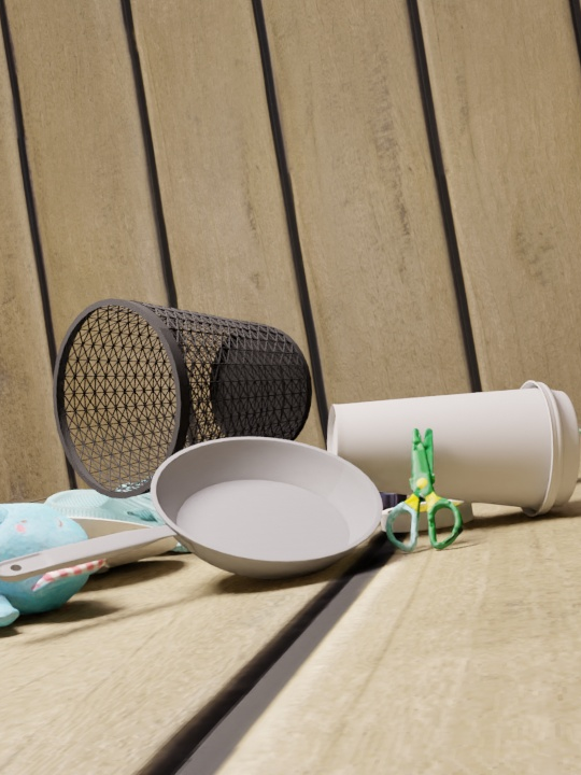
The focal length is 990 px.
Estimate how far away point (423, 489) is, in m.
0.876
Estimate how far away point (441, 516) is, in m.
1.010
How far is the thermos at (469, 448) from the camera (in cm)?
96.5
